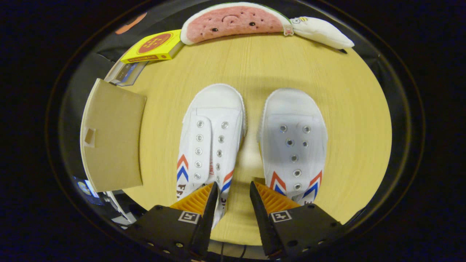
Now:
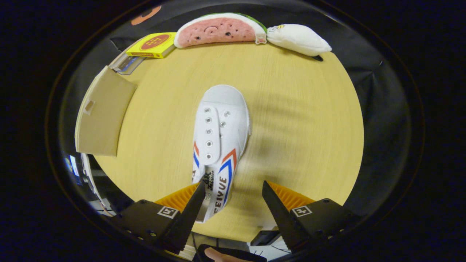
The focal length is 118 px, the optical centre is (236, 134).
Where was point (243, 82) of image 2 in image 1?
[297, 82]
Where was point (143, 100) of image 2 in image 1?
[160, 114]
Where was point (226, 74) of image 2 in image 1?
[273, 72]
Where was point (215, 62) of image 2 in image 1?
[249, 58]
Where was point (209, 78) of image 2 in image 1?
[252, 78]
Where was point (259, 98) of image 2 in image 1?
[321, 103]
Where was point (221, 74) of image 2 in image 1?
[266, 72]
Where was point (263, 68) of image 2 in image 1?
[308, 65]
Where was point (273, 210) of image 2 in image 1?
on the gripper
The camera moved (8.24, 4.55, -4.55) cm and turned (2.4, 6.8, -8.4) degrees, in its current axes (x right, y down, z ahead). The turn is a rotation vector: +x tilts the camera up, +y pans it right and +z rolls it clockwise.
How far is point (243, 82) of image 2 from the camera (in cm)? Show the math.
Same point in image 1: (297, 82)
Lens distortion: too large to triangulate
Depth: about 22.3 cm
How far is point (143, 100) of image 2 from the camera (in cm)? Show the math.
Same point in image 1: (160, 114)
Lens distortion: too large to triangulate
Depth: about 23.9 cm
